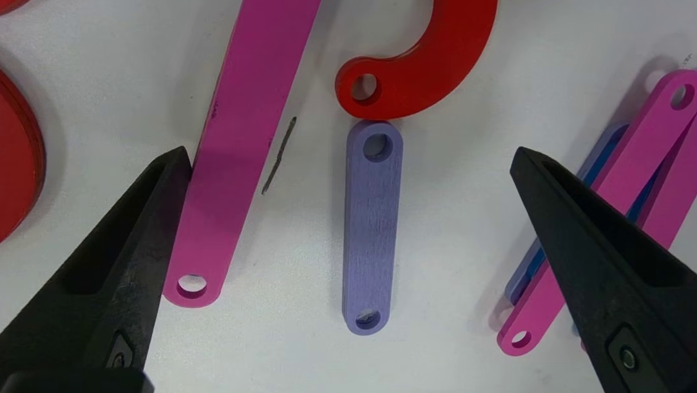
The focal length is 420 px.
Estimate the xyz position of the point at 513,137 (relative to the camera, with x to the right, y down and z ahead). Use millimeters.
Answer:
(61, -22, 157)

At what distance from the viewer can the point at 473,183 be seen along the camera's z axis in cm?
16.1

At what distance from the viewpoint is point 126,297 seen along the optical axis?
77mm

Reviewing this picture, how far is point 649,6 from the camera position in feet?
0.488

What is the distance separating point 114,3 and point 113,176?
5.1cm

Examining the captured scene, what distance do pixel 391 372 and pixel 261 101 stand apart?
0.137 meters

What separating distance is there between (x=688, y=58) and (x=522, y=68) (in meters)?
0.070

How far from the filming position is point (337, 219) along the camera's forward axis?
153 millimetres

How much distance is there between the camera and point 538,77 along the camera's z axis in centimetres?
14.9

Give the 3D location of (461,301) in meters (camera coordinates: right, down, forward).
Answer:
(0.049, 0.045, 0.185)

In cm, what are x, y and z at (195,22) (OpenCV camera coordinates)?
(-4.4, -5.0, 11.4)

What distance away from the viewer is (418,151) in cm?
14.9

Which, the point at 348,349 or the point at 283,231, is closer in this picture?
the point at 283,231

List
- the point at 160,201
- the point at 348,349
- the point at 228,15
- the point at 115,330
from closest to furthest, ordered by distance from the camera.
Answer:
the point at 115,330 < the point at 160,201 < the point at 228,15 < the point at 348,349

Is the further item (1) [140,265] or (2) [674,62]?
(2) [674,62]

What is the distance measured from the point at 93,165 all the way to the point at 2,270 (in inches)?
1.91

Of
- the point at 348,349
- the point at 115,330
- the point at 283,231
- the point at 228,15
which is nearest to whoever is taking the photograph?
the point at 115,330

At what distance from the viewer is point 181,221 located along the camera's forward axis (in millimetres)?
130

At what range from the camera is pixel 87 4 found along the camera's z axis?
106mm

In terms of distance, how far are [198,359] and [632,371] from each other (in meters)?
0.142

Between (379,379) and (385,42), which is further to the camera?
(379,379)

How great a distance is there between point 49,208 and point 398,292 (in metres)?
0.129

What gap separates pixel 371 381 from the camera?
191 mm
